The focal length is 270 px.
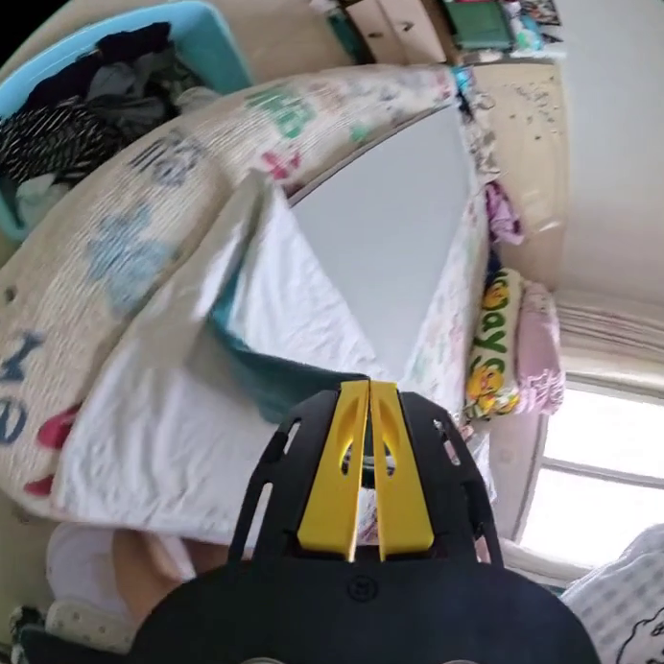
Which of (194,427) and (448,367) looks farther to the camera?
(448,367)

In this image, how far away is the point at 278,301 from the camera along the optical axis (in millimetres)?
311

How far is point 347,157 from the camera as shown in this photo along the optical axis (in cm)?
41.7

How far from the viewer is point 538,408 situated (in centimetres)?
130.6

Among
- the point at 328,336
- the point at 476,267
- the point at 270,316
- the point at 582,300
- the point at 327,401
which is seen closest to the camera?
the point at 327,401

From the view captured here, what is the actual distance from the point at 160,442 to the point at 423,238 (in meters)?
0.700

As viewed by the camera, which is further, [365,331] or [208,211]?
[365,331]

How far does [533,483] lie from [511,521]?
364 mm

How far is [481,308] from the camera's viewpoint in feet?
5.263

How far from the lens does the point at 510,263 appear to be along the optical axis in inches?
82.27

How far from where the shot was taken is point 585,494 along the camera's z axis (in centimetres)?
111.6

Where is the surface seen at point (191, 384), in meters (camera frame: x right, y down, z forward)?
(-0.131, 0.043, 0.230)

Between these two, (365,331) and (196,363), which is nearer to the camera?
(196,363)

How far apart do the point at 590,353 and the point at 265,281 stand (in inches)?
93.30

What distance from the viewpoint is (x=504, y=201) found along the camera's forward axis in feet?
5.193

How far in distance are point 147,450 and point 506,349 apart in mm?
1611

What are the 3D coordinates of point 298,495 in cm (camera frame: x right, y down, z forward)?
(-1.0, 4.5, 6.6)

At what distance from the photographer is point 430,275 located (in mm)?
730

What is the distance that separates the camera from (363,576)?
0.132 ft

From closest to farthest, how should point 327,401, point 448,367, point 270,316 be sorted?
1. point 327,401
2. point 270,316
3. point 448,367

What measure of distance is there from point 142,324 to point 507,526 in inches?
79.53

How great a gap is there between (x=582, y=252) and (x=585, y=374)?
3.589ft

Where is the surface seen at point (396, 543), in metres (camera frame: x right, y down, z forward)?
(0.015, 0.051, 0.051)
